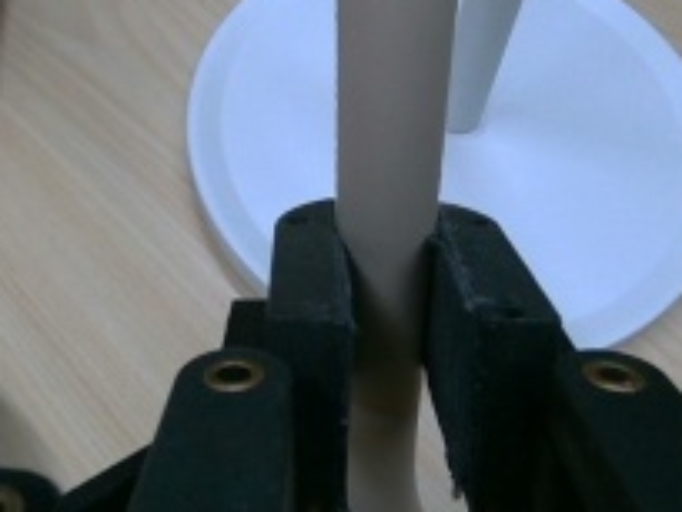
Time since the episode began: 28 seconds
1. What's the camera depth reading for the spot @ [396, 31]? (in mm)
Around 78 mm
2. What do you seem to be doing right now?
Gripping a pale, rod-like object
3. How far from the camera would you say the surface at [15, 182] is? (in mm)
Around 267 mm
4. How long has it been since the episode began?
It has been 28 seconds since the episode began.
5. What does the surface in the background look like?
Light wood grain
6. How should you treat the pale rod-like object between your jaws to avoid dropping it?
Keep a steady, gentle grip on it and move slowly.
